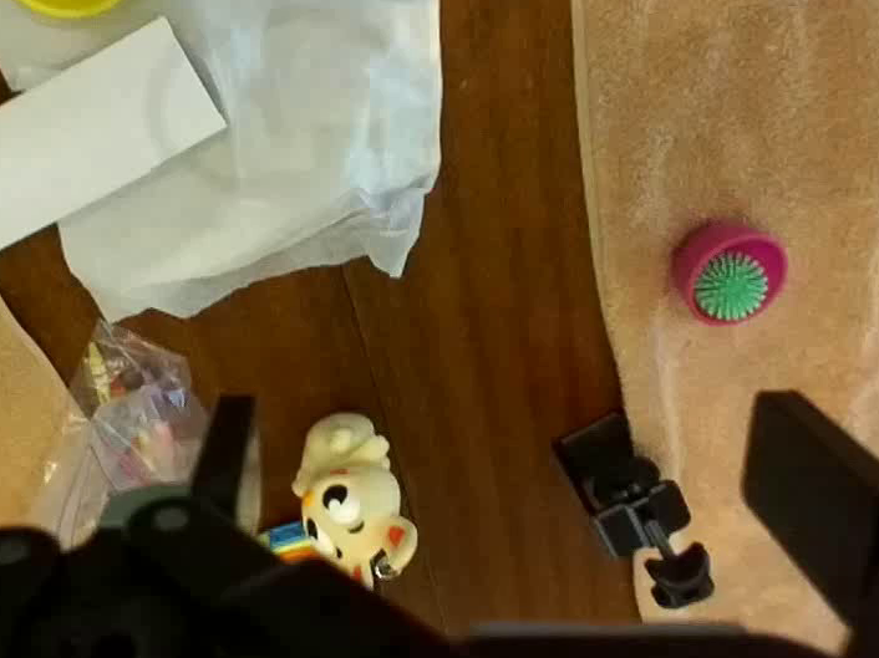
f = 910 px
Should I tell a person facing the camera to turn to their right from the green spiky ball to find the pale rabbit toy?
yes
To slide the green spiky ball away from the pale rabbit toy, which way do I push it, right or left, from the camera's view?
right
